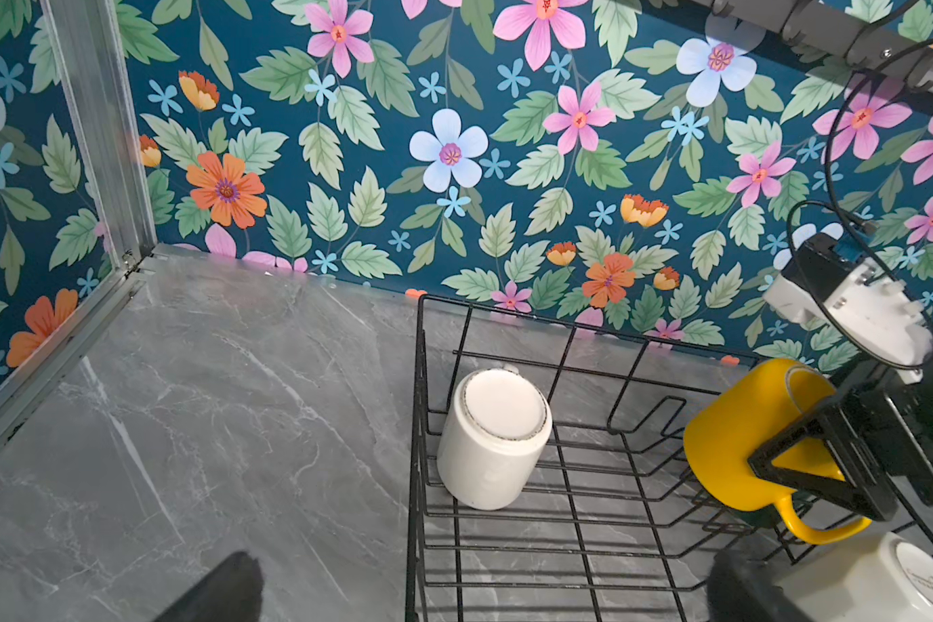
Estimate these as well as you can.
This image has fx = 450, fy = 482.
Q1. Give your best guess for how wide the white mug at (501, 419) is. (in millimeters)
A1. Around 78 millimeters

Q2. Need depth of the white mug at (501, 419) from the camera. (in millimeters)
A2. Around 357 millimeters

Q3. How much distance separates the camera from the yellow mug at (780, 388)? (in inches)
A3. Around 12.7 inches

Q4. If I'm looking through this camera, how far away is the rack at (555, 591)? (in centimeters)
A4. Around 37.3 centimeters

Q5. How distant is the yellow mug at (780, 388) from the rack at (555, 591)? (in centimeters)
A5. Around 23.0 centimeters

